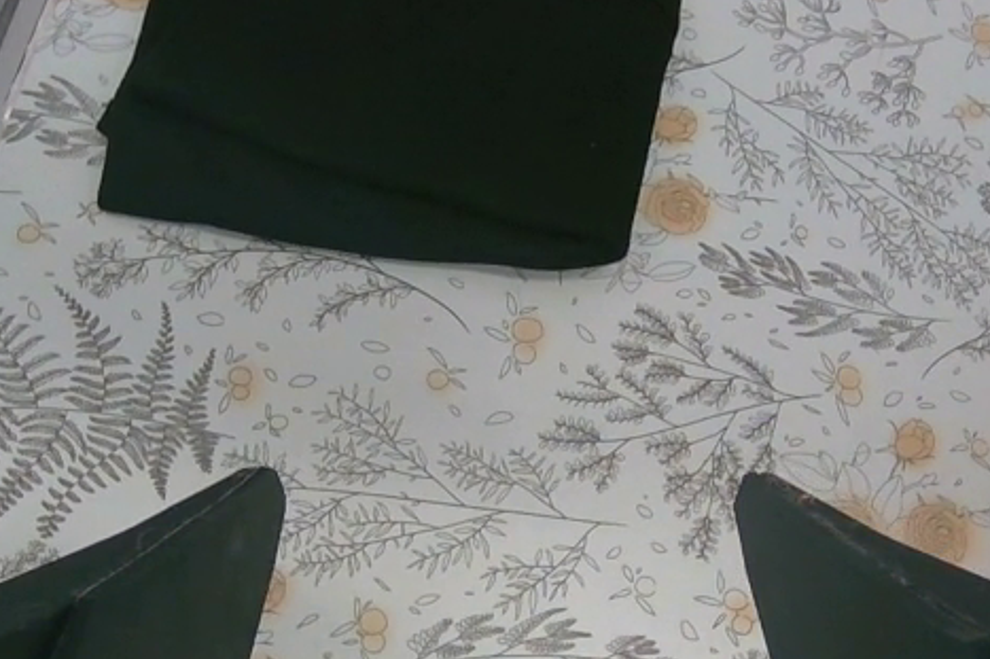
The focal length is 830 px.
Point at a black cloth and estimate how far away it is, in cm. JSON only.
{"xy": [393, 56], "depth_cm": 34.8}
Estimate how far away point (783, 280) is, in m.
0.36
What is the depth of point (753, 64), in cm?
38.3
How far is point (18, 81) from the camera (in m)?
0.35
